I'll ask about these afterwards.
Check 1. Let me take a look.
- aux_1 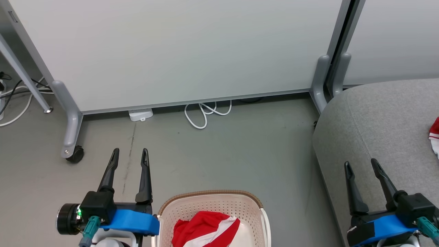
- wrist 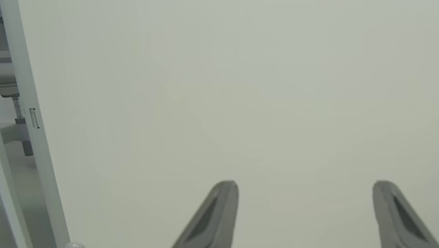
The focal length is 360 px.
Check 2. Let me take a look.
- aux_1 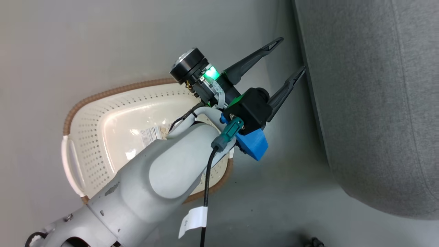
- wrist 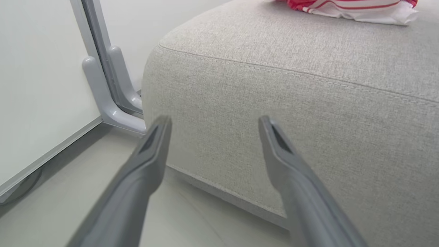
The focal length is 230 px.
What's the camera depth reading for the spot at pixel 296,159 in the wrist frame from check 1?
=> roughly 68.5 centimeters
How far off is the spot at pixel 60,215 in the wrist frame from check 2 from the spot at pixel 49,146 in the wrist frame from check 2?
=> roughly 15.6 centimeters
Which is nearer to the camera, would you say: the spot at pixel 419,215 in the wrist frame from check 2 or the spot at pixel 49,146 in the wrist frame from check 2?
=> the spot at pixel 419,215 in the wrist frame from check 2
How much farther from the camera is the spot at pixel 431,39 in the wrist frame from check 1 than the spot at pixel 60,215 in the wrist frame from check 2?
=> 11.8 centimeters
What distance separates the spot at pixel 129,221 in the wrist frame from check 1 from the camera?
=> roughly 75.3 centimeters
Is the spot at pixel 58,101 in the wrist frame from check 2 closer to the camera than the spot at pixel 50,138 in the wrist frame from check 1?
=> yes
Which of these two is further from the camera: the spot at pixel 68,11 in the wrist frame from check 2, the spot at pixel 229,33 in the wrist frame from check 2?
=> the spot at pixel 68,11 in the wrist frame from check 2
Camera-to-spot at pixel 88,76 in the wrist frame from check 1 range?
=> roughly 69.8 centimeters
